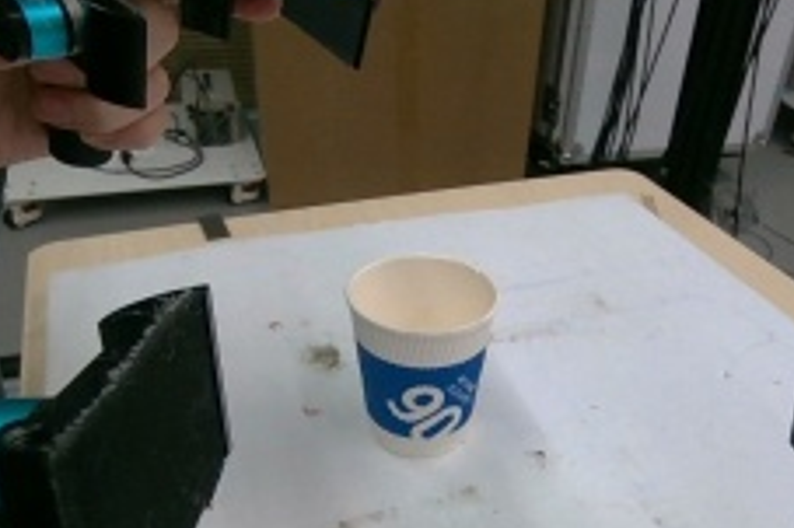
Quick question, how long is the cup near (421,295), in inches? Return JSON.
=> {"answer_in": 4.3}
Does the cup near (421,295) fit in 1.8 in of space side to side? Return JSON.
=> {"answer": false}
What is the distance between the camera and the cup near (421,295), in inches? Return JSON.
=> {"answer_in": 16.4}
